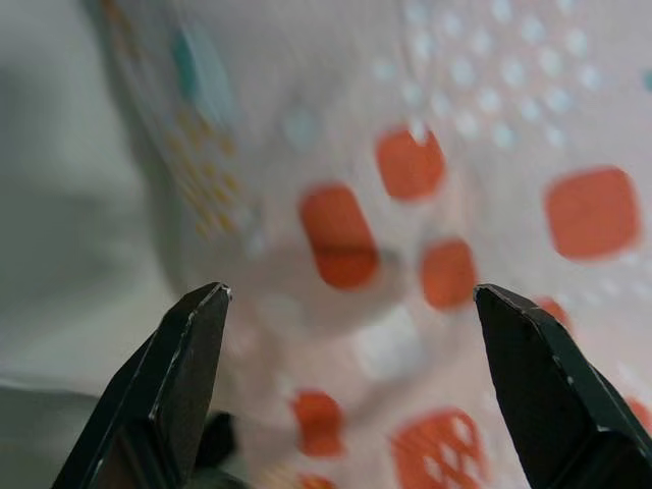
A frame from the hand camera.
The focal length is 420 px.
How much distance separates the camera from the point at x=196, y=307 (cm)? Digits only. Answer: 9.0
At what distance from the camera does the point at x=510, y=336 appear (cm)? Digits only. Answer: 9.3
Tell me the distance from the viewpoint to the point at x=508, y=308. In cm, please. Digits only. Answer: 9.6
Say the depth of the point at x=157, y=430. In cm, please. Digits only. Answer: 6.8
Please report the distance between the lens and the point at x=182, y=374. In cm, please. Digits only. Answer: 7.7
